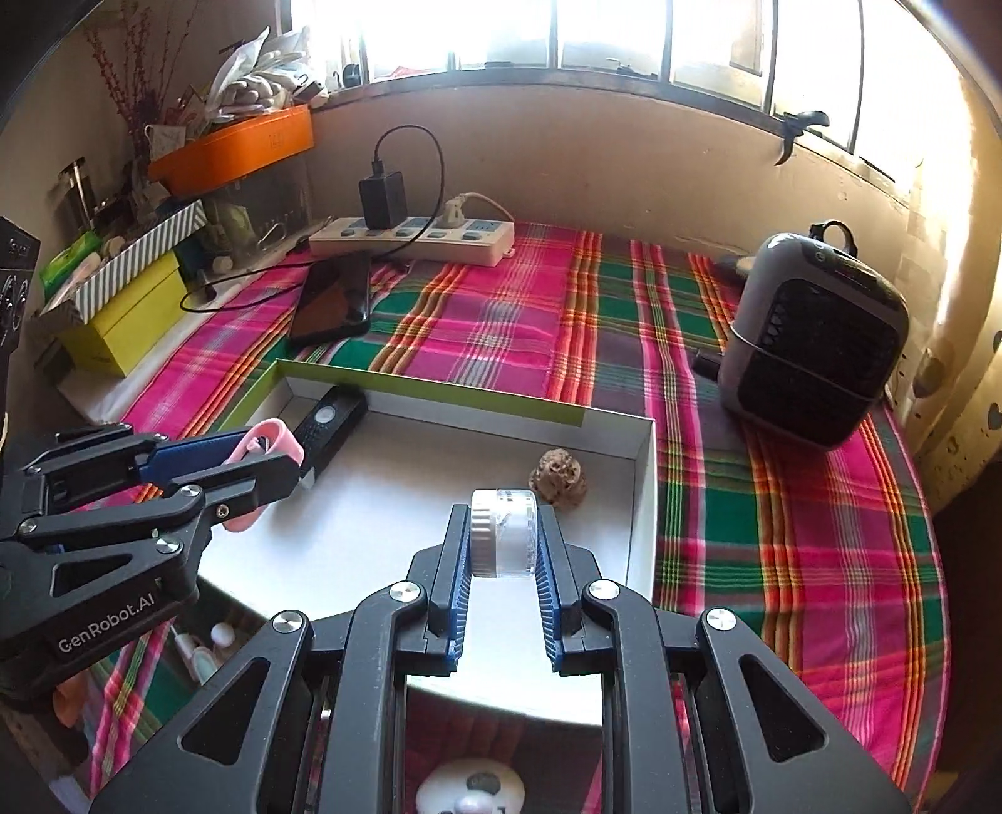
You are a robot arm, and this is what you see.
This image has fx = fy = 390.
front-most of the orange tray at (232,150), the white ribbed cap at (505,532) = white ribbed cap
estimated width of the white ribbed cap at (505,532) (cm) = 2
